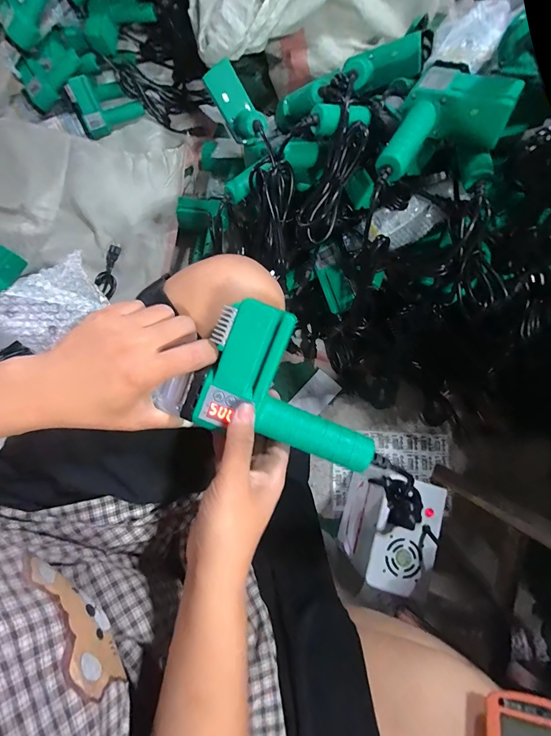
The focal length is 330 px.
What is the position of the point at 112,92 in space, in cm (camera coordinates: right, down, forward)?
(-41.8, -70.8, 85.0)

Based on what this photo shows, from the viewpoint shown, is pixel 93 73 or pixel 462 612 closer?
pixel 462 612

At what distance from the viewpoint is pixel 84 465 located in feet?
1.001

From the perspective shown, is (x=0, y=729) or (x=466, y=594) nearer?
(x=0, y=729)

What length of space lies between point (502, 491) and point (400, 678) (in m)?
0.589

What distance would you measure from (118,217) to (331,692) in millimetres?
952

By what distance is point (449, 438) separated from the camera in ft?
2.475

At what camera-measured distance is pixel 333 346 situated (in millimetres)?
747

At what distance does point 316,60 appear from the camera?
2.442 feet

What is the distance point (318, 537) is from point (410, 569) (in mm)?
160

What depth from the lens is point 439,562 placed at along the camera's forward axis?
710mm

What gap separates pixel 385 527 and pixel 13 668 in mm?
466

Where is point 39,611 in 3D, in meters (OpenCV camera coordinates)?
(-0.143, 0.147, 0.200)

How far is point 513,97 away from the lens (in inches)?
13.93

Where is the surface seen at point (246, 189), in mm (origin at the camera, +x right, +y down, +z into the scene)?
(-47, -289, 534)

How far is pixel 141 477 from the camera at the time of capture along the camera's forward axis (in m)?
0.321

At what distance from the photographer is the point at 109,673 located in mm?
216

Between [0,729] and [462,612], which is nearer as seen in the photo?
[0,729]

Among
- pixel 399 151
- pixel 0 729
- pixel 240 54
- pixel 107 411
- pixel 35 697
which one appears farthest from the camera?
pixel 240 54

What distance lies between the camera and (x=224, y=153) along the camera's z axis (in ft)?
2.397

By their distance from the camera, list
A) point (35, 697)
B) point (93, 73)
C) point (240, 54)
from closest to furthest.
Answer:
point (35, 697)
point (240, 54)
point (93, 73)

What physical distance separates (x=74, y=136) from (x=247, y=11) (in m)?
0.499

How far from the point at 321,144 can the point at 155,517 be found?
0.547m
